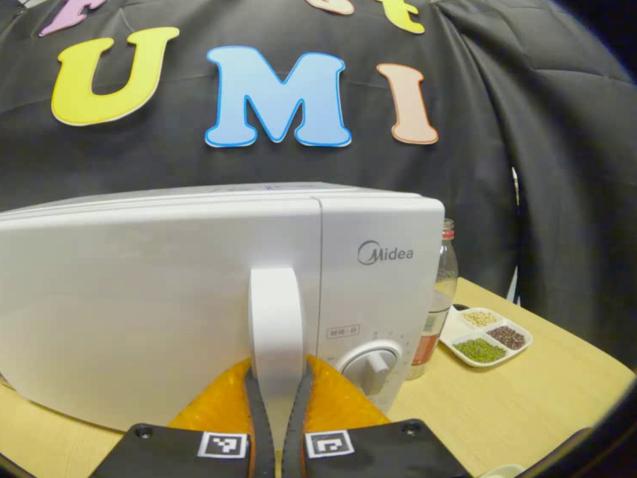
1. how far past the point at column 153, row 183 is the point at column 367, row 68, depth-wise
It's 16.0 cm farther away.
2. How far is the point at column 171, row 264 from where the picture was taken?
Close to 11.8 cm.
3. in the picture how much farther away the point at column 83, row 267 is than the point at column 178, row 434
About 4.7 cm.
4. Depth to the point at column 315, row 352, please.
It's about 15.1 cm away.
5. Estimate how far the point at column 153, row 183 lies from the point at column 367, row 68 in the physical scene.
They're about 69.8 cm apart.
